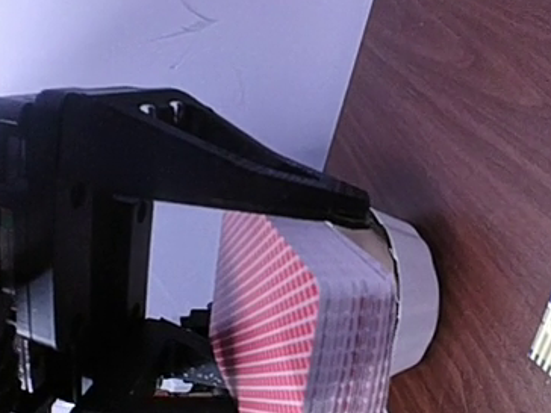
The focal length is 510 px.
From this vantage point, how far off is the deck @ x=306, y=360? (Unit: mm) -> 92 mm
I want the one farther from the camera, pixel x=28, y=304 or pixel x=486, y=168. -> pixel x=486, y=168
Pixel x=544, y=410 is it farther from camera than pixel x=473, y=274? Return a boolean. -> false
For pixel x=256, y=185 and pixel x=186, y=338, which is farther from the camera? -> pixel x=186, y=338
